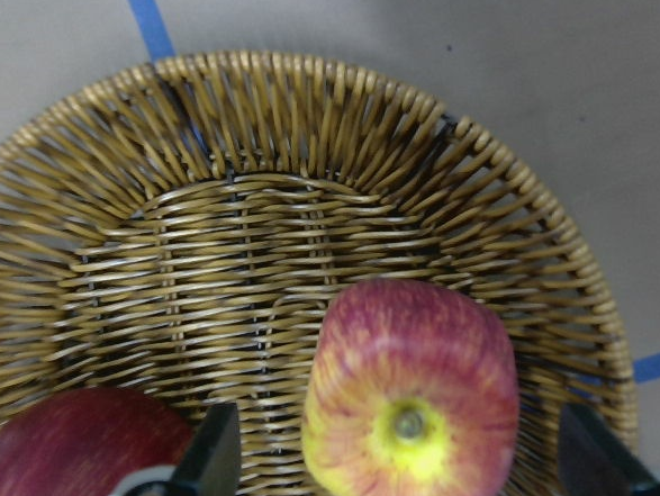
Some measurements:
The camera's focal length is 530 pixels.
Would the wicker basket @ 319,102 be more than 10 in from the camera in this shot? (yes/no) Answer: No.
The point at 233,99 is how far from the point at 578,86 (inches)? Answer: I'd say 4.8 in.
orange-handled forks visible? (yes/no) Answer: No.
